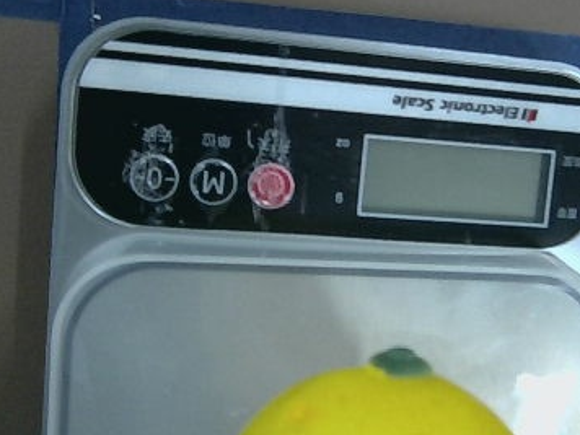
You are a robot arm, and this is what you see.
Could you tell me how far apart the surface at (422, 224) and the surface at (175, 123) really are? 0.069 metres
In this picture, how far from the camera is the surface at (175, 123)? 0.187 metres
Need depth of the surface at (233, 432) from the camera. 0.192 metres
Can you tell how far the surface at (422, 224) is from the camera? 0.199 metres
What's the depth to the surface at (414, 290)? 0.193 metres
